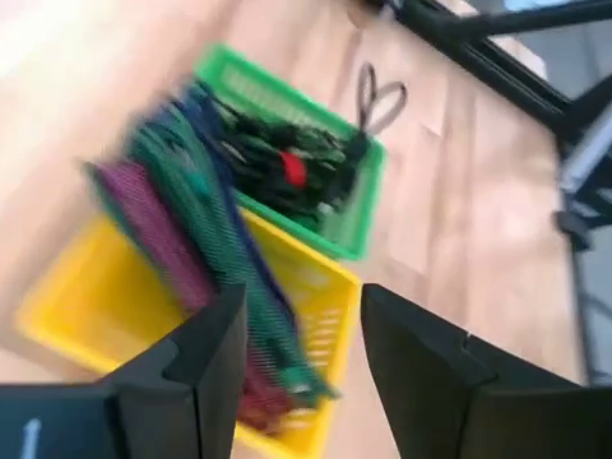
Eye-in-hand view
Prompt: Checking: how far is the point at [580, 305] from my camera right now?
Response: 47.6 cm

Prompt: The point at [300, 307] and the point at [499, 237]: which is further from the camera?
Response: The point at [499, 237]

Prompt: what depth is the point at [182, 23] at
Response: 36.6 cm

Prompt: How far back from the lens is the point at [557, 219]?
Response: 52.6 cm

